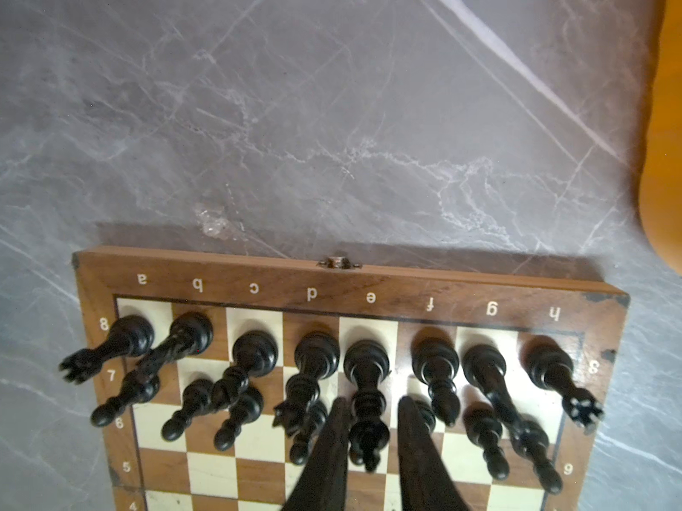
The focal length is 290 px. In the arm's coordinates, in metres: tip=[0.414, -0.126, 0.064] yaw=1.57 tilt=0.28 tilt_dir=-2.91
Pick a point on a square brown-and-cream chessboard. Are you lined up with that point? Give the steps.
Square brown-and-cream chessboard: pixel (394, 305)
Spot straight below the gripper: (371, 416)
Offset right in the picture ≈ 0.008 m
Offset up in the picture ≈ 0.023 m
Picture right, in the arm's axes = (cos(yaw), sin(yaw)) = (cos(1.57), sin(1.57)) = (0.001, 1.000)
Picture up, in the arm's axes = (-sin(yaw), cos(yaw)) = (-1.000, 0.001)
Move = offset right × picture right + offset up × picture up = 0.008 × (0.001, 1.000) + 0.023 × (-1.000, 0.001) = (-0.023, 0.008) m
New position = tip + move = (0.414, -0.126) + (-0.023, 0.008) = (0.391, -0.118) m
Distance to move = √((-0.023)² + 0.008²) = 0.024 m
Lined up (within 0.02 m)? 0.024 ≥ 0.02, so no
